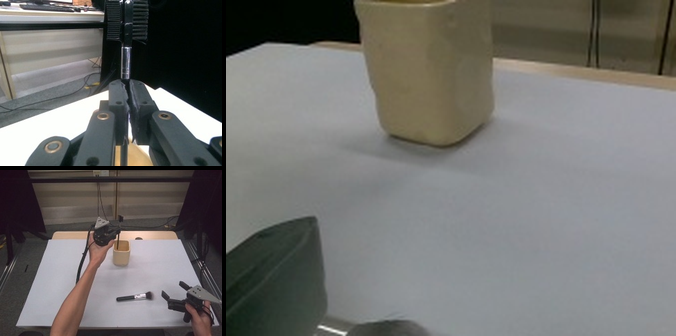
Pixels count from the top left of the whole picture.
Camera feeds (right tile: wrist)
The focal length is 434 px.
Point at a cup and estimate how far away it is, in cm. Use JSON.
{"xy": [427, 58], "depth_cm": 29.9}
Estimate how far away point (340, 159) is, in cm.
34.2
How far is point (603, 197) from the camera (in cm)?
28.1
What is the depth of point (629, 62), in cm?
148.6
